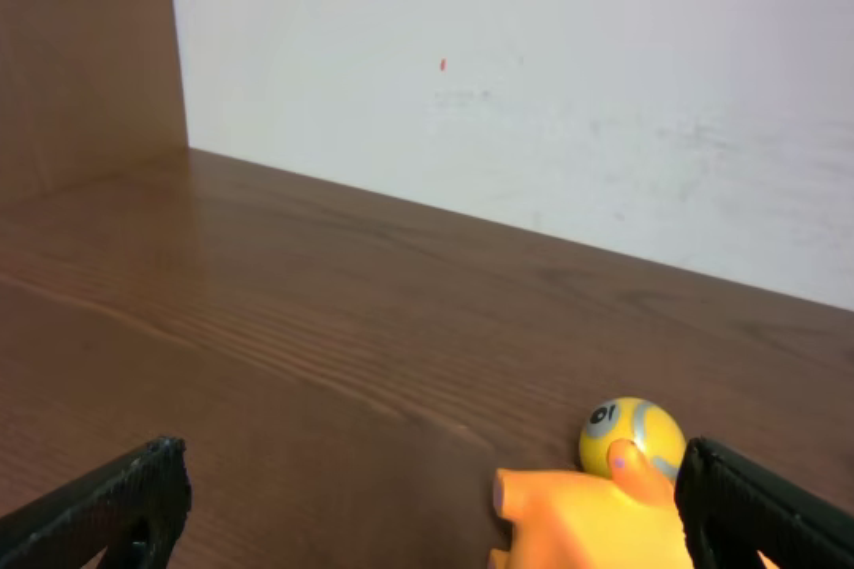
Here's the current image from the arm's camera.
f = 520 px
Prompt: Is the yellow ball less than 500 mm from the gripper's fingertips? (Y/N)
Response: Y.

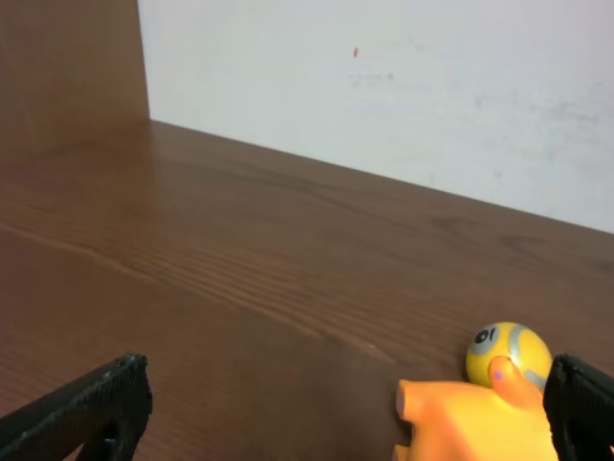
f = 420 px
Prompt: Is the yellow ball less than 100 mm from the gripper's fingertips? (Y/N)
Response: N.

